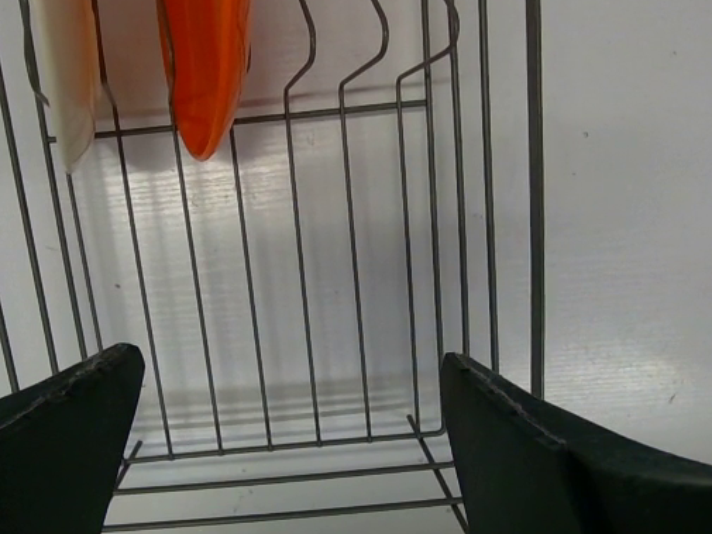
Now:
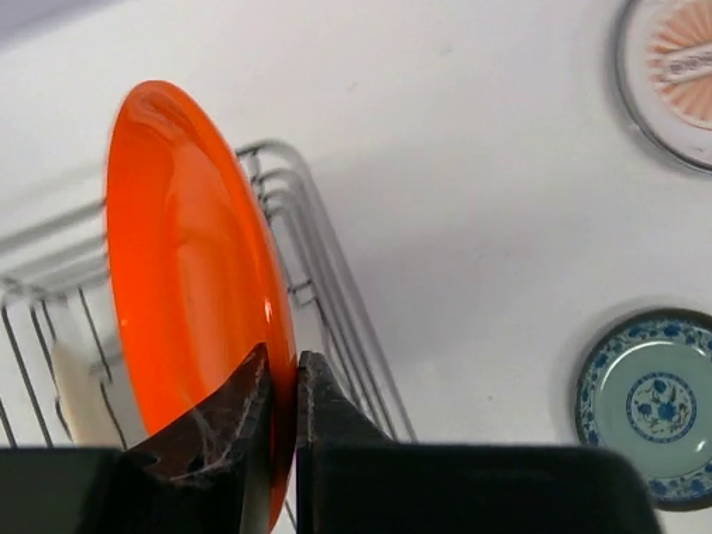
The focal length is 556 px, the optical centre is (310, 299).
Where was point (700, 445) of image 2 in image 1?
out of view
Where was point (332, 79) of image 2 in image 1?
out of view
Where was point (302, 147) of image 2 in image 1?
out of view
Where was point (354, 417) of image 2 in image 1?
on the gripper
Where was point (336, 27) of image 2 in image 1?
out of view
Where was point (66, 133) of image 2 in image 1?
out of view
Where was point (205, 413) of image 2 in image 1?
on the gripper
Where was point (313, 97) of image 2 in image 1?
out of view
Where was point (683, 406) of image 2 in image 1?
out of view
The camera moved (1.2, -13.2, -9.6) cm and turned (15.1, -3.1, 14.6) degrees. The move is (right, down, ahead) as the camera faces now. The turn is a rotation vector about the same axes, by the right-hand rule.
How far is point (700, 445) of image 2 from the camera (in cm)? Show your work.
Match in image 1: out of view, so can't triangulate
Depth ~ 41.8 cm
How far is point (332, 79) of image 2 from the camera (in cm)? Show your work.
Match in image 1: out of view, so can't triangulate
Depth ~ 44.6 cm
